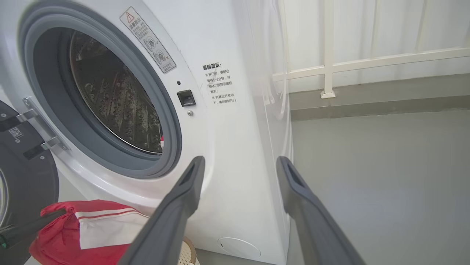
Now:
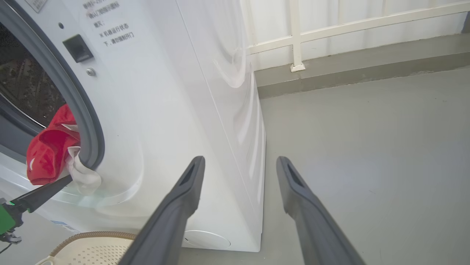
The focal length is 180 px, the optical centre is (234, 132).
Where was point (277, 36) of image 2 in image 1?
[310, 65]
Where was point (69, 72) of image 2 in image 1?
[172, 110]
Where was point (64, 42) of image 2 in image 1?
[178, 93]
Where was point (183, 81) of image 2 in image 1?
[259, 128]
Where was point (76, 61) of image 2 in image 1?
[182, 105]
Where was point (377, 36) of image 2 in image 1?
[409, 70]
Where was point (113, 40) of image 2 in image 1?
[220, 101]
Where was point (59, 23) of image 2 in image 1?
[178, 81]
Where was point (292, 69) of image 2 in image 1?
[322, 96]
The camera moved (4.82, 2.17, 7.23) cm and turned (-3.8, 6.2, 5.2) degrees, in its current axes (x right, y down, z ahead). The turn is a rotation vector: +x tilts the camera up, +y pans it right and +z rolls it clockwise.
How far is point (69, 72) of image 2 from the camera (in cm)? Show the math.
Same point in image 1: (172, 110)
Lens distortion: too large to triangulate
Depth by eye ≈ 17.9 cm
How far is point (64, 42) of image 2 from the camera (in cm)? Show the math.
Same point in image 1: (178, 93)
Lens distortion: too large to triangulate
Depth by eye ≈ 15.4 cm
